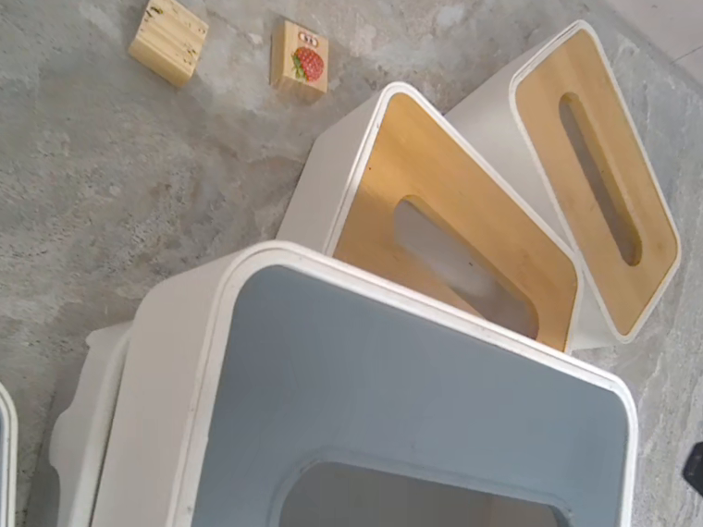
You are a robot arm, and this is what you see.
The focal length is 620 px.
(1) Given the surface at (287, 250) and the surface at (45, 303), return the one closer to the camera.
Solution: the surface at (287, 250)
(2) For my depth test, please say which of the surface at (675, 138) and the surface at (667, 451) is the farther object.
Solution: the surface at (675, 138)
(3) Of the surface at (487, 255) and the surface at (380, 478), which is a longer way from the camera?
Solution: the surface at (487, 255)
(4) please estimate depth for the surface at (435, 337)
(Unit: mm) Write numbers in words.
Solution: one hundred seventy-nine millimetres
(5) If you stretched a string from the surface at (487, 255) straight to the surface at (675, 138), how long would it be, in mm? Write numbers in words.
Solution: three hundred ninety-eight millimetres
